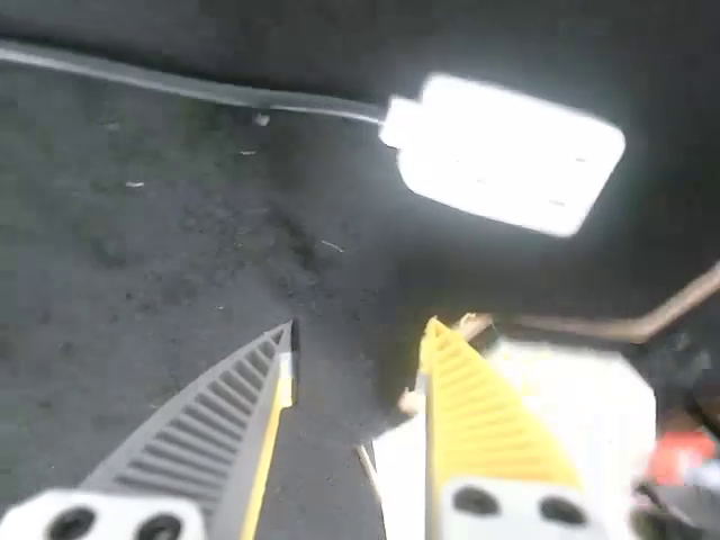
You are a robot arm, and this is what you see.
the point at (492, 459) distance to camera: 3 inches
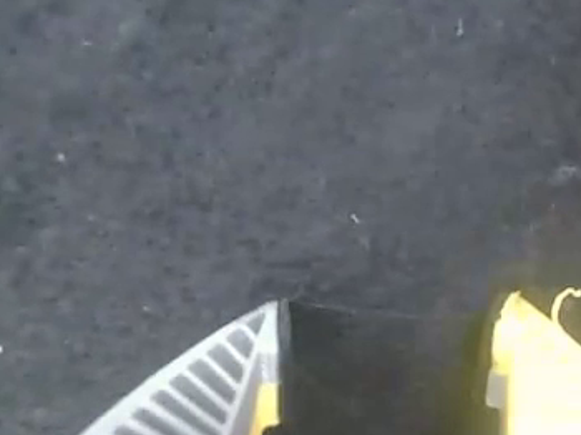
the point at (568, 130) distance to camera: 4 inches
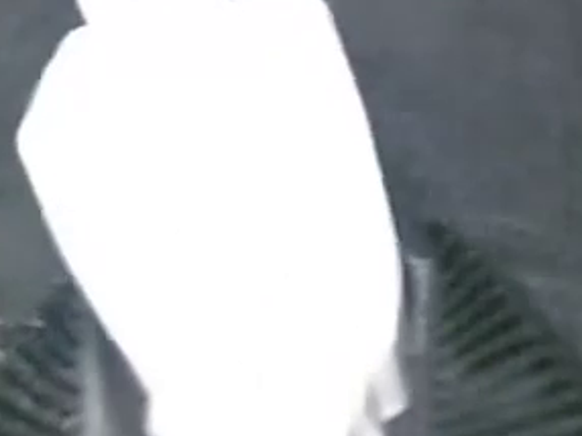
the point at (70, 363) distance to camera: 4 inches
